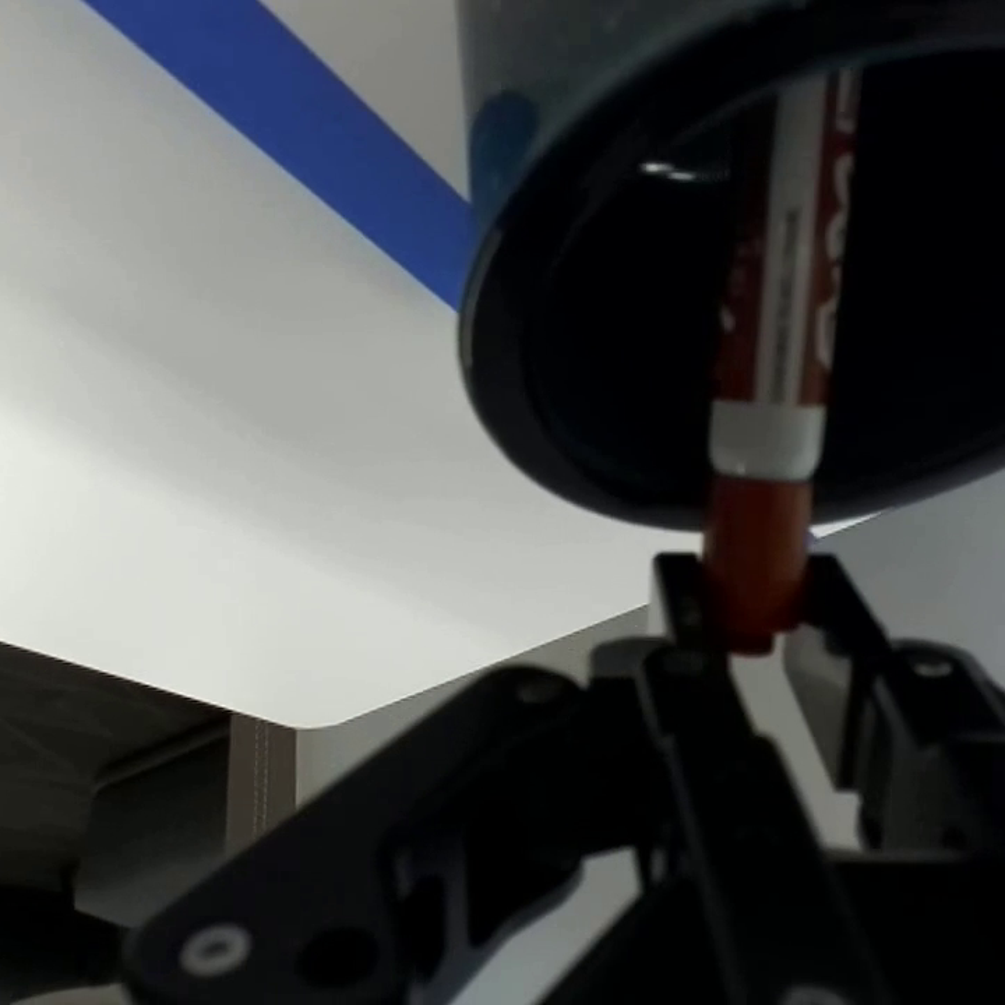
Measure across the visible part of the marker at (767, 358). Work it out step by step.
Actual size: about 1.7 cm
Opposite edges: (718, 353), (833, 365)
Apparent size = sqrt((833 - 718)^2 + (365 - 353)^2) = 116 px
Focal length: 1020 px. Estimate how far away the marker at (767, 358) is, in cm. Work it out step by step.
Depth = focal length * actual size / apparent size = 1020 * 1.7 / 116 = 14.9 cm
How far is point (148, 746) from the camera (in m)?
2.290
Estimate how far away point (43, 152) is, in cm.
19.9
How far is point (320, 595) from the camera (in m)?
0.359
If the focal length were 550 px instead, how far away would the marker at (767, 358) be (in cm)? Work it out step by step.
Depth = focal length * actual size / apparent size = 550 * 1.7 / 116 = 8.1 cm
